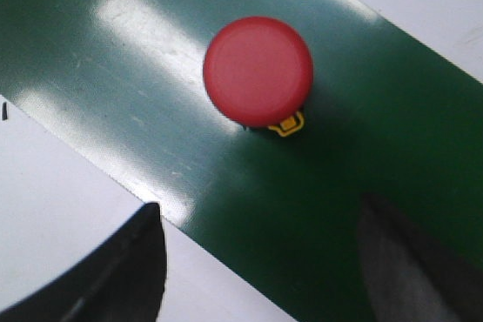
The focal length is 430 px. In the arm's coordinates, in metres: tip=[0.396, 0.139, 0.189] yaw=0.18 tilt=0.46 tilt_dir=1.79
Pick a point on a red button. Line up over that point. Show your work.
Red button: at (258, 67)
Going straight down, the gripper lands at: (270, 197)
Error right in the image ≈ 0.000 m
Error up in the image ≈ 0.038 m
Image right, in the arm's axes = (cos(yaw), sin(yaw)) = (cos(0.18), sin(0.18)) = (0.984, 0.179)
Image up, in the arm's axes = (-sin(yaw), cos(yaw)) = (-0.179, 0.984)
Move = error right × image right + error up × image up = 0.000 × (0.984, 0.179) + 0.038 × (-0.179, 0.984) = (-0.007, 0.037) m
Goal = tip + move = (0.396, 0.139) + (-0.007, 0.037) = (0.389, 0.176) m
Distance to move = √((-0.007)² + 0.037²) = 0.038 m
Lined up before moving (within 0.02 m)? 0.038 ≥ 0.02, so no
